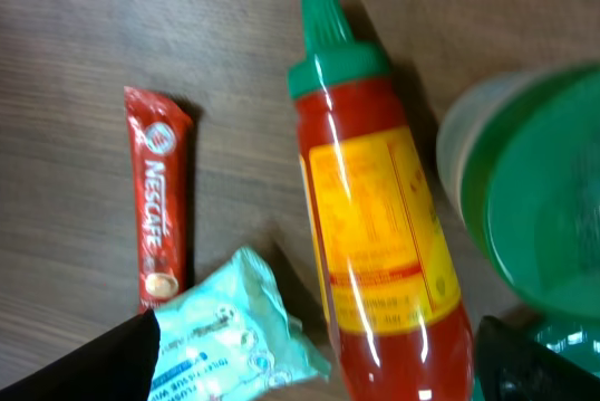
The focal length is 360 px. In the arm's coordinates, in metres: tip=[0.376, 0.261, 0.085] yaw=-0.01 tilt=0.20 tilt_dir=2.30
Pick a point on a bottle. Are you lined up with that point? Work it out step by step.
Bottle: pixel (395, 314)
Spot straight below the gripper: (333, 259)
Gap right in the image ~ 0.024 m
Gap up in the image ~ -0.017 m
Image right, in the arm's axes = (cos(yaw), sin(yaw)) = (cos(-0.01), sin(-0.01)) = (1.000, -0.010)
Image up, in the arm's axes = (-sin(yaw), cos(yaw)) = (0.010, 1.000)
Move = gap right * image right + gap up * image up = 0.024 * (1.000, -0.010) + (-0.017) * (0.010, 1.000) = (0.024, -0.017) m
Goal = tip + move = (0.376, 0.261) + (0.024, -0.017) = (0.400, 0.244) m
Length of the move = sqrt(0.024**2 + (-0.017)**2) = 0.029 m
Lined up (within 0.02 m)? 0.029 >= 0.02, so no
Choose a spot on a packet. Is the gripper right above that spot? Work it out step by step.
Packet: pixel (236, 352)
Spot straight below the gripper: (333, 259)
Gap right in the image ~ -0.049 m
Gap up in the image ~ -0.064 m
Image right, in the arm's axes = (cos(yaw), sin(yaw)) = (cos(-0.01), sin(-0.01)) = (1.000, -0.010)
Image up, in the arm's axes = (-sin(yaw), cos(yaw)) = (0.010, 1.000)
Move = gap right * image right + gap up * image up = -0.049 * (1.000, -0.010) + (-0.064) * (0.010, 1.000) = (-0.050, -0.064) m
Goal = tip + move = (0.376, 0.261) + (-0.050, -0.064) = (0.326, 0.197) m
Length of the move = sqrt((-0.050)**2 + (-0.064)**2) = 0.081 m
Lined up (within 0.02 m)? 0.081 >= 0.02, so no
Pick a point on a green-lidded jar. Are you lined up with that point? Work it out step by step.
Green-lidded jar: pixel (557, 144)
Spot straight below the gripper: (333, 259)
Gap right in the image ~ 0.056 m
Gap up in the image ~ 0.049 m
Image right, in the arm's axes = (cos(yaw), sin(yaw)) = (cos(-0.01), sin(-0.01)) = (1.000, -0.010)
Image up, in the arm's axes = (-sin(yaw), cos(yaw)) = (0.010, 1.000)
Move = gap right * image right + gap up * image up = 0.056 * (1.000, -0.010) + 0.049 * (0.010, 1.000) = (0.056, 0.048) m
Goal = tip + move = (0.376, 0.261) + (0.056, 0.048) = (0.432, 0.309) m
Length of the move = sqrt(0.056**2 + 0.048**2) = 0.074 m
Lined up (within 0.02 m)? 0.074 >= 0.02, so no
